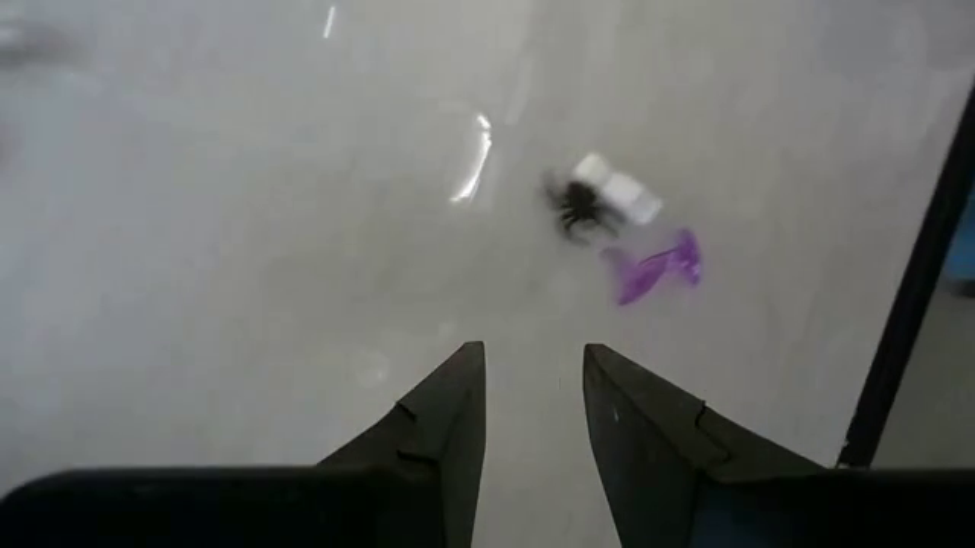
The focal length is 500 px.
Q1. In this wrist-cam shot, is the black spider at (576, 206) right of the fingers? True or false?
A1. True.

Q2. Please report the distance between the lens and the black spider at (576, 206). Use centimetres. Leave out the unit.
A2. 19.1

